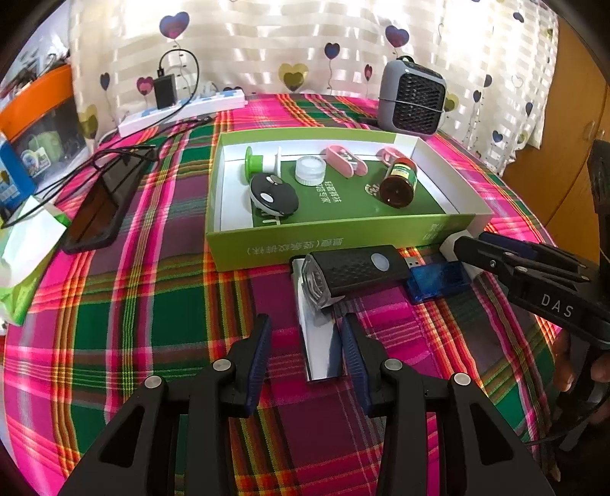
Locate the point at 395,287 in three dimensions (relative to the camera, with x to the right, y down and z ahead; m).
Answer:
(0.062, 0.019, 0.149)

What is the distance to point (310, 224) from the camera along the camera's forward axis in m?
0.127

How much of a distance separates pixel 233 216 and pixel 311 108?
32.9 centimetres

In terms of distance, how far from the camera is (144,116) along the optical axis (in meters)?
0.295

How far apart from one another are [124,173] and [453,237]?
0.337m

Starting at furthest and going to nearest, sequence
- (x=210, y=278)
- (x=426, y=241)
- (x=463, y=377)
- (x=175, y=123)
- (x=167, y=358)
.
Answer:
(x=175, y=123) → (x=426, y=241) → (x=210, y=278) → (x=167, y=358) → (x=463, y=377)

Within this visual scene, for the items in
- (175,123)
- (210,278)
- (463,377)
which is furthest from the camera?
(175,123)

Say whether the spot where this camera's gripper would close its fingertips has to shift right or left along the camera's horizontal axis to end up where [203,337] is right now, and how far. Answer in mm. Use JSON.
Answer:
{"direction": "left", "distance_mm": 57}

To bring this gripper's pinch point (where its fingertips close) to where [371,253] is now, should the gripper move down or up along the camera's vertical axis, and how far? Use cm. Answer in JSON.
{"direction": "up", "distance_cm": 3.8}

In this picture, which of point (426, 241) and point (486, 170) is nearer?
point (426, 241)

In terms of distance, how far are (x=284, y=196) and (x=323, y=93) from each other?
0.464 metres

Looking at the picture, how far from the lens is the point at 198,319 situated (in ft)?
0.408

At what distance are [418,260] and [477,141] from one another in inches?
36.24

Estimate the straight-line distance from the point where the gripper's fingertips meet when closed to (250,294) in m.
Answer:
0.036

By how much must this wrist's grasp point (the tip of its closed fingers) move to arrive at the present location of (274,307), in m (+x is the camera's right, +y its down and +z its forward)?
(-0.017, -0.007, 0.004)

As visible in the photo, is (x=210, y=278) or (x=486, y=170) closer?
(x=210, y=278)

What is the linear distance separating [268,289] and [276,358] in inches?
1.71

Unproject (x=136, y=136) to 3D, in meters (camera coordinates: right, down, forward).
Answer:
(-0.293, -0.214, 0.291)

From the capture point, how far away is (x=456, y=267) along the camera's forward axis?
0.147 m

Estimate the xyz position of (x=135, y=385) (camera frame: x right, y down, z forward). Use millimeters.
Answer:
(-96, 72, 93)

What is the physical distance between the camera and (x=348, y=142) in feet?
0.781

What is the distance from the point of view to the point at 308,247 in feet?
0.470

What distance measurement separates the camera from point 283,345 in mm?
121

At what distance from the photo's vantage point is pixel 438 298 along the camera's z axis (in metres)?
0.146

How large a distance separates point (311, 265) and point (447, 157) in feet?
1.125

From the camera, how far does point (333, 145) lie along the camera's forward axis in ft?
0.743

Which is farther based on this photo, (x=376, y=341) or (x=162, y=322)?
(x=162, y=322)
